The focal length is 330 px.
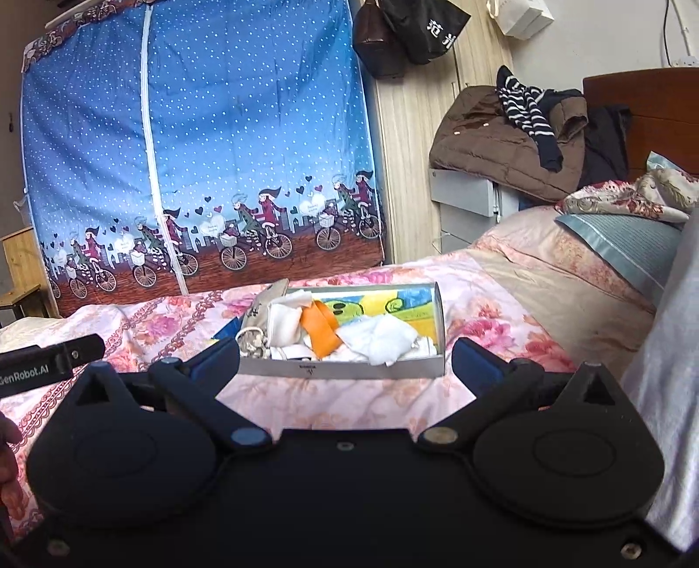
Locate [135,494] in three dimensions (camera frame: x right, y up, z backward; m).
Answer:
(-0.036, -0.036, -0.036)

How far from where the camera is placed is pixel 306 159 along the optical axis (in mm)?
1080

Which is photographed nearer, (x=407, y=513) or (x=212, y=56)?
(x=407, y=513)

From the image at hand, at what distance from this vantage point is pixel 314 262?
1187mm

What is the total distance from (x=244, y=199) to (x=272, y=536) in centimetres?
113.8

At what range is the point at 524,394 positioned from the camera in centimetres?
7.2

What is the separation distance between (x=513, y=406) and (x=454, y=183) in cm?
99.2

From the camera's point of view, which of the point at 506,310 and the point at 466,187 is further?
the point at 466,187

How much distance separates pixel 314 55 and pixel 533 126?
0.80m

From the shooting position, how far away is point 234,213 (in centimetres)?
107.0

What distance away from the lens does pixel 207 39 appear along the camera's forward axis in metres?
0.86

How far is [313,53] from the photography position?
975mm

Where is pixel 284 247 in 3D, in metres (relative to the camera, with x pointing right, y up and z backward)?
(-0.248, 0.117, -1.145)

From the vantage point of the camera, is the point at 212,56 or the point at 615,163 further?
the point at 212,56

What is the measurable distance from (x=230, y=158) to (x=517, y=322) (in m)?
1.00

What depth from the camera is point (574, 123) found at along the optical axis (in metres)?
0.60

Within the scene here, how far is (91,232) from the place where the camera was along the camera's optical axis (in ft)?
3.13
